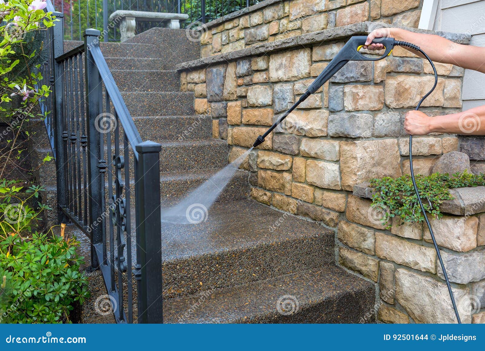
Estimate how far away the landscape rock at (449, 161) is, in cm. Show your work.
Edge pixels: (432, 166), (469, 161)
True size ≈ 21.6 cm
Size in the image = √((469 - 432)² + (166 - 161)²) = 37 px
Focal length ≈ 410 px
Depth = focal length · true size / size in the image = 410 · 21.6 / 37 = 239.4 cm
